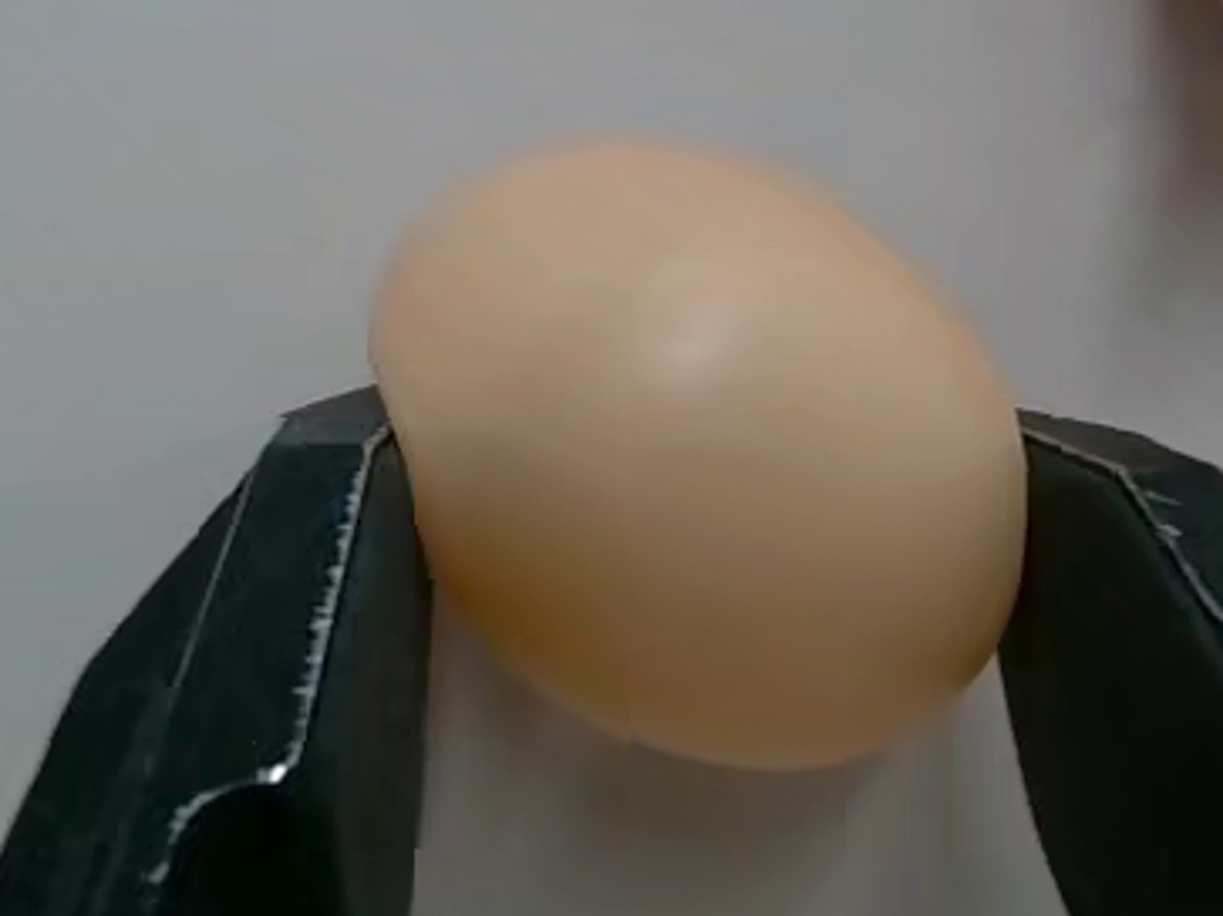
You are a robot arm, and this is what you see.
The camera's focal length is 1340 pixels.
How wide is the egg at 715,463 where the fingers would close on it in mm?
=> 38 mm
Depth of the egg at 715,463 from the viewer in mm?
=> 76 mm
